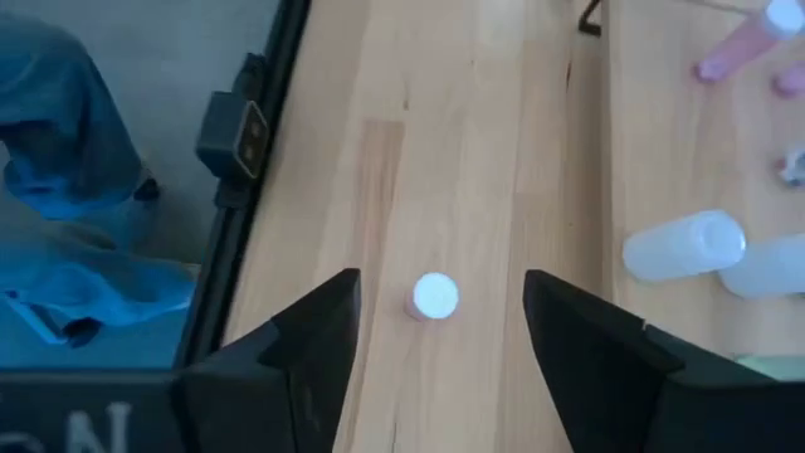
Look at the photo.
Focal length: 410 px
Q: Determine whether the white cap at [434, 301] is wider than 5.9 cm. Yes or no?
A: No.
